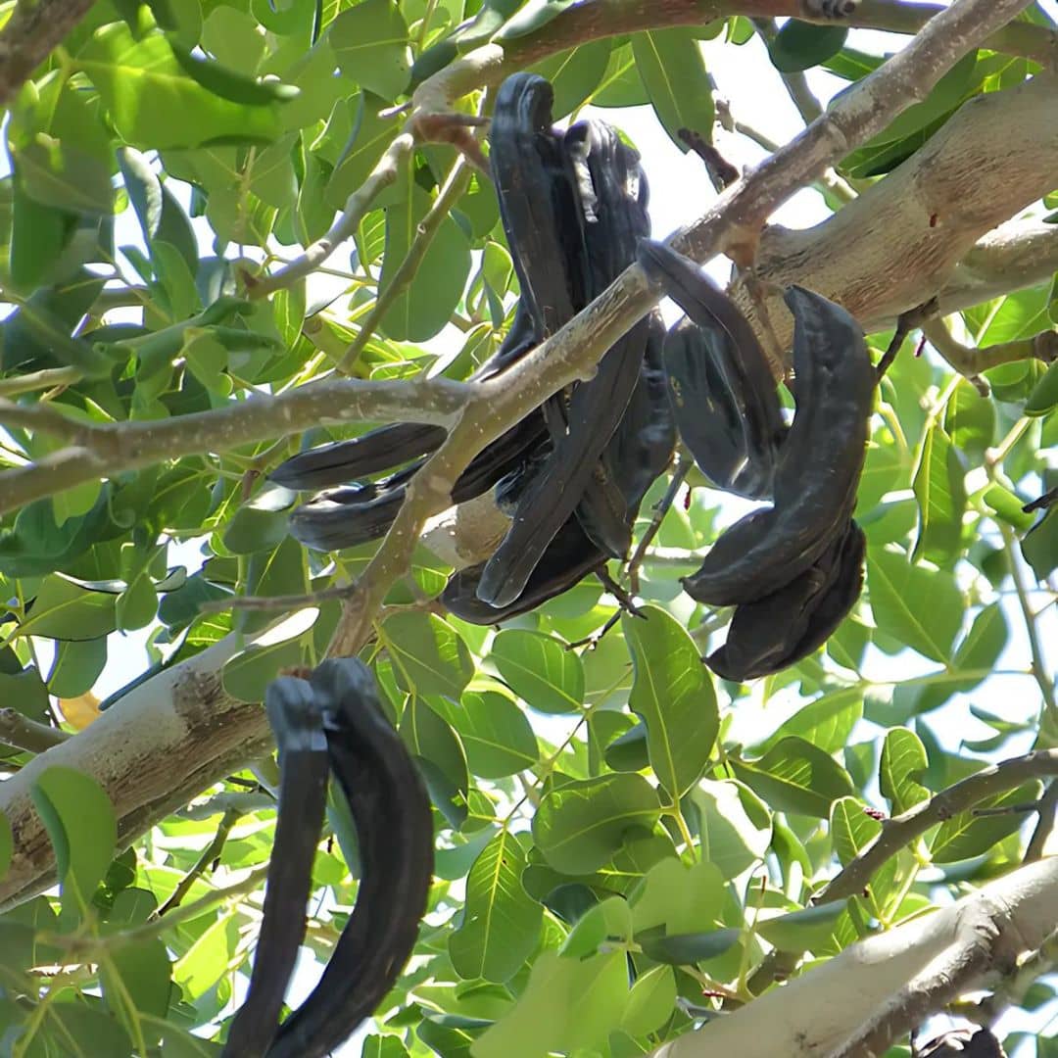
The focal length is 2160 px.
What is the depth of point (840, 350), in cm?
66.2
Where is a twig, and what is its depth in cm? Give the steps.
Location: (409, 261)
Edges: (342, 372), (464, 157)
Size in pixels = √((464 − 342)² + (372 − 157)²) = 247 px
True size ≈ 9.1 cm
Depth = focal length × true size ÷ size in pixels = 2160 × 9.1 ÷ 247 = 79.6 cm
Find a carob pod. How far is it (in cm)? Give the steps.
Location: (596, 396)
Edges: (511, 603), (612, 129)
Size in pixels = √((612 − 511)² + (603 − 129)²) = 485 px
True size ≈ 16.1 cm
Depth = focal length × true size ÷ size in pixels = 2160 × 16.1 ÷ 485 = 71.7 cm
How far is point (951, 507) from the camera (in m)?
0.922
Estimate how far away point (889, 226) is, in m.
0.806
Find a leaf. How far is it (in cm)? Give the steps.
Location: (167, 96)
Edges: (79, 54), (269, 141)
Size in pixels = √((269 − 79)² + (141 − 54)²) = 209 px
True size ≈ 5.8 cm
Depth = focal length × true size ÷ size in pixels = 2160 × 5.8 ÷ 209 = 59.9 cm
